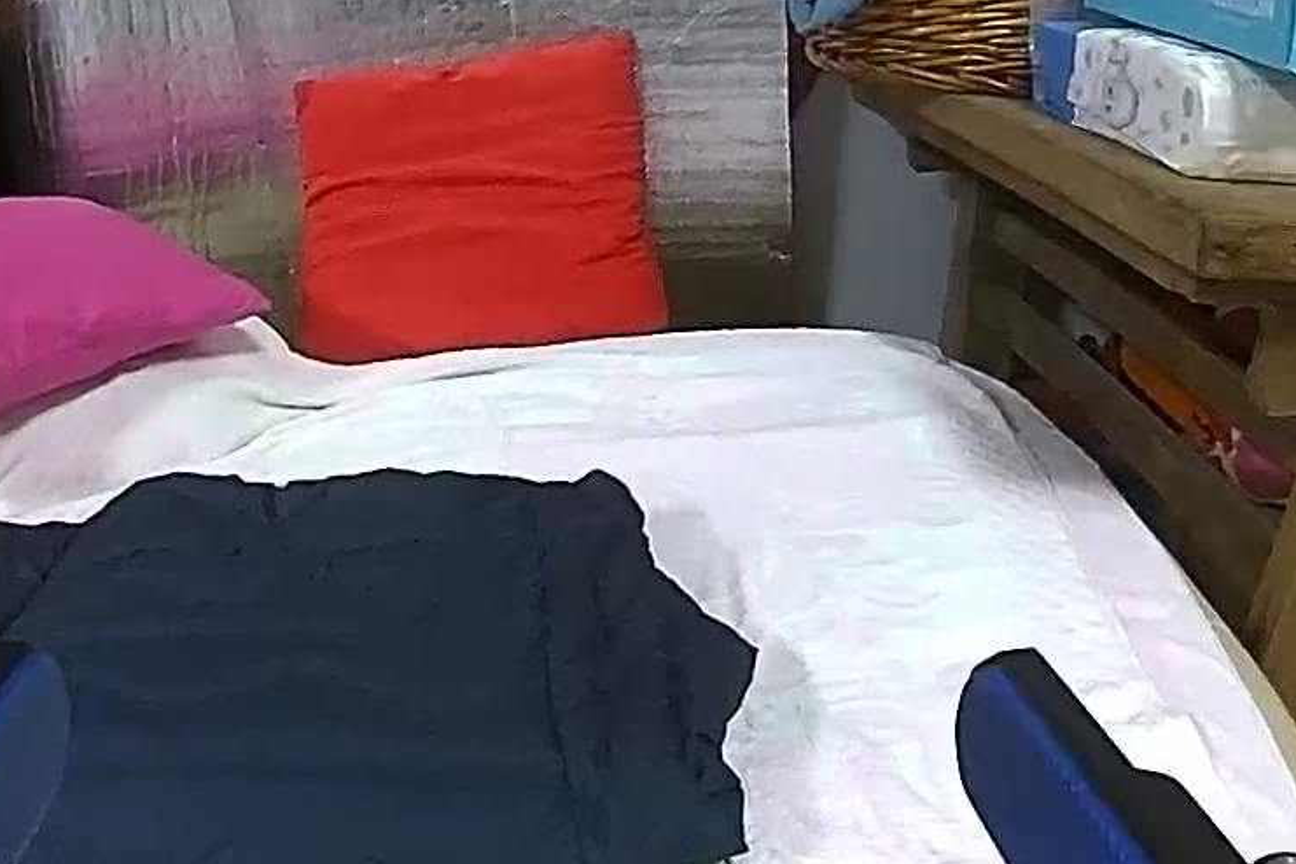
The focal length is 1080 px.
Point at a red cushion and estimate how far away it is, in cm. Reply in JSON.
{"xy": [469, 202], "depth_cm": 117.4}
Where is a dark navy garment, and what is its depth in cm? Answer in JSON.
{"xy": [362, 684], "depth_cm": 51.3}
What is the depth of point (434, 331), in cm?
111.3
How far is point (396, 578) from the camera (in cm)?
59.8
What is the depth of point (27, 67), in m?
1.276
